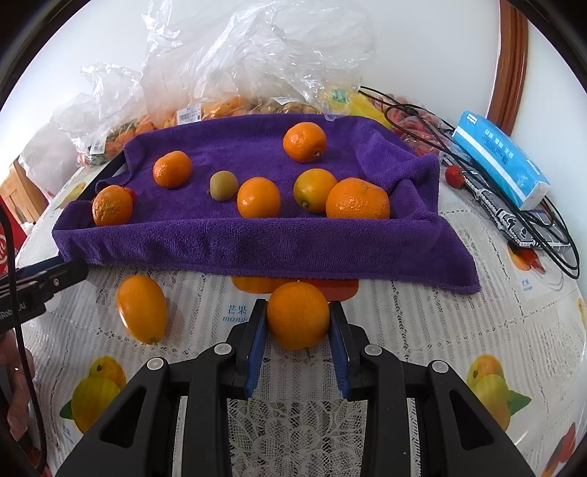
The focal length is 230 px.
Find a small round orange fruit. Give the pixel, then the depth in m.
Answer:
[298, 315], 0.098 m

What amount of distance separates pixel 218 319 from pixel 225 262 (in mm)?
35

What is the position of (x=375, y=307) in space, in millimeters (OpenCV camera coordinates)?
(47, 35, 127)

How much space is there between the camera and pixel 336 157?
22.9 centimetres

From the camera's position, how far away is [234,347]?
0.08 m

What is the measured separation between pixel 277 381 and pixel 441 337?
0.10 m

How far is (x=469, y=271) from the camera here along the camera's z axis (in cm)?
12.7

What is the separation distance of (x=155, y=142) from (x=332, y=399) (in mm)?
352

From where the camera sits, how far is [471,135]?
21.8cm

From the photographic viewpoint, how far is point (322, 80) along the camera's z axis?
0.647ft

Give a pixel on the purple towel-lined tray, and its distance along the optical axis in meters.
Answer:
(257, 240), 0.123 meters

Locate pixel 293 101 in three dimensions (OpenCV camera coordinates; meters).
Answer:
(-0.007, -0.219, 0.283)

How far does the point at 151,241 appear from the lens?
121 mm

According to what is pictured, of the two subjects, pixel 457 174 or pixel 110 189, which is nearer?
pixel 110 189

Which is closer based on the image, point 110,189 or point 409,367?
point 409,367

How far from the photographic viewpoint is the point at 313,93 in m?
0.22

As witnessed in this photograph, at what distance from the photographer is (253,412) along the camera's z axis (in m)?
0.09

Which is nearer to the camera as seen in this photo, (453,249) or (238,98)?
(453,249)
